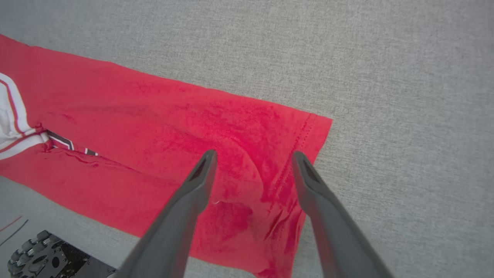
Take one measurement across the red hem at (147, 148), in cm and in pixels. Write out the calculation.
Physical size ≈ 14.7 cm
Edge pixels: (125, 231), (166, 78)
Size in pixels = √((166 - 125)² + (231 - 78)²) = 158 px
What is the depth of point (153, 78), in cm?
18.0
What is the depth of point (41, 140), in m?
0.191
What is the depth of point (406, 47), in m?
0.145
